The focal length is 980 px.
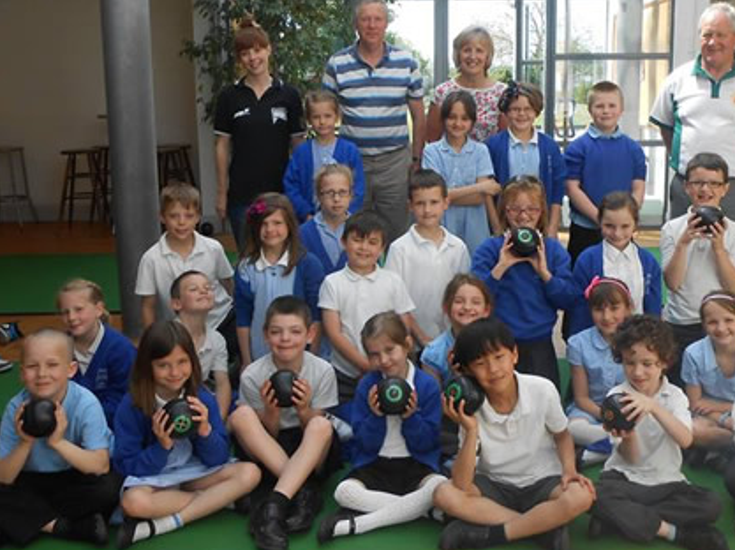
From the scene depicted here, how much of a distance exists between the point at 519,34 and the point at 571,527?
5.86m

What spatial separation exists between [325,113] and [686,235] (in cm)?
153

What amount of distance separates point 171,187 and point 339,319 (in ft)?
3.05

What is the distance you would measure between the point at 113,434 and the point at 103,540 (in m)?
0.34

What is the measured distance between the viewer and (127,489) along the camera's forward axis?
9.81 feet

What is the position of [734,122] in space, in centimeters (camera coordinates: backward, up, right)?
(-413, 66, 158)

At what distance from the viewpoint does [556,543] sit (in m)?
2.78

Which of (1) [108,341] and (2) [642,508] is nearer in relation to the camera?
(2) [642,508]

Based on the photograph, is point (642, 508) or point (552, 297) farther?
point (552, 297)

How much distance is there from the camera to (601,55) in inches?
308

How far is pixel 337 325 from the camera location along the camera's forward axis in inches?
141

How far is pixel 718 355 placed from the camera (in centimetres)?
346

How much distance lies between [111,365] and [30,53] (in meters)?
6.05

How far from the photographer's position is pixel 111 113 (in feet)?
16.2

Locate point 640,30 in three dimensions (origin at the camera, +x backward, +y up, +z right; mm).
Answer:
(-7807, 1989, 2226)

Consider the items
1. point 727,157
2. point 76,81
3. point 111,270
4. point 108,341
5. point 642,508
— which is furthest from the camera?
point 76,81

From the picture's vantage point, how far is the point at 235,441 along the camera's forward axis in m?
3.41

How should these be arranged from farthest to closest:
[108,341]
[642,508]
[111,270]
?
[111,270] > [108,341] > [642,508]

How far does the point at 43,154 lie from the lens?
29.0ft

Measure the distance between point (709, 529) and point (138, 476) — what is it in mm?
1694

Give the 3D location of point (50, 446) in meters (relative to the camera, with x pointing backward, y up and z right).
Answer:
(-2.98, -0.51, -0.94)

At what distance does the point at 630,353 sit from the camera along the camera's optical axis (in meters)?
2.90

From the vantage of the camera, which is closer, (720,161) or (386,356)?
(386,356)
